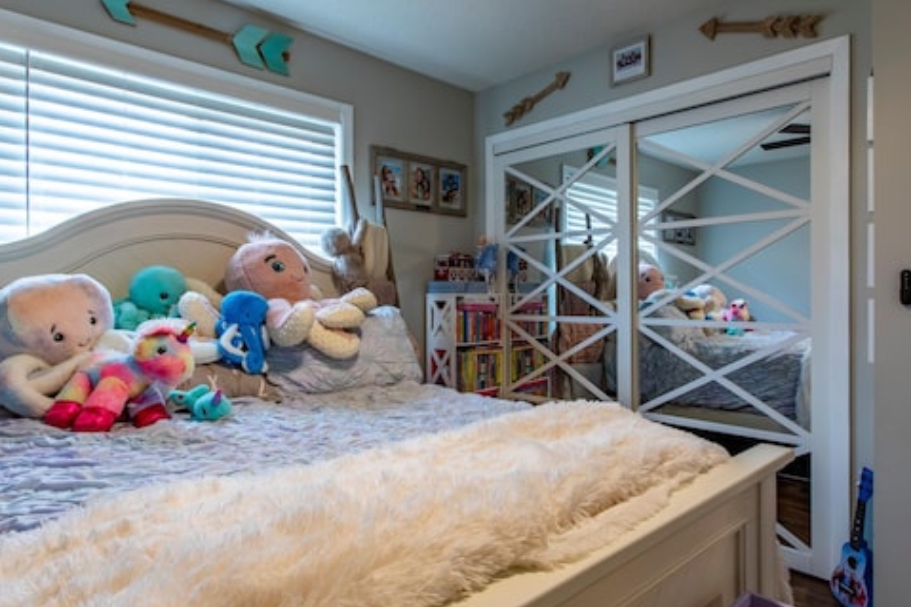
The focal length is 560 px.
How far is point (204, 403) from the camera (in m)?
1.741
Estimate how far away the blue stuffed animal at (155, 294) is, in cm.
216.2
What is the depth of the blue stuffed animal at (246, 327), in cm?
210.2
